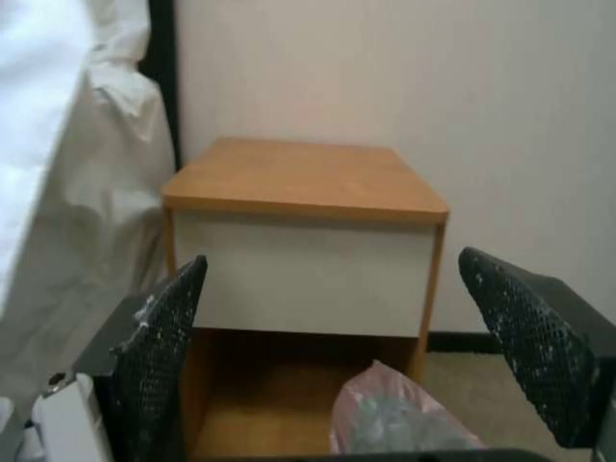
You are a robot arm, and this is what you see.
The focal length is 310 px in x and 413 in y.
Operator: The surface at (109, 156) is how far from the surface at (65, 243)? Roughly is fine.
Robot: 122 millimetres
Operator: Is the surface at (109, 156) nearer to the point the photo was taken from than the surface at (475, 403)?
Robot: Yes
Operator: Tell me how far into the scene the surface at (500, 53) sits, measured from the camera. Roughly is fine.
Robot: 689 millimetres
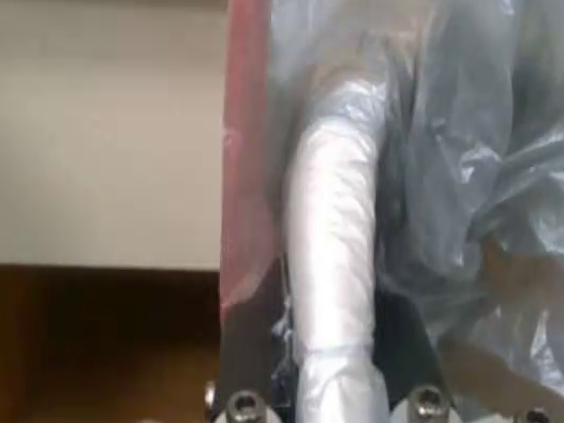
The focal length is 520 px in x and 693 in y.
Operator: The surface at (175, 191) is how far from the surface at (94, 343)? Roughly is fine.
Robot: 332 millimetres
Operator: Is the surface at (114, 245) nearer to the point the photo was taken from than the surface at (104, 301)?
Robot: Yes
Operator: Tell me how far into the scene the surface at (54, 135) sits, measured from the camera. Roughly is fine.
Robot: 325 millimetres
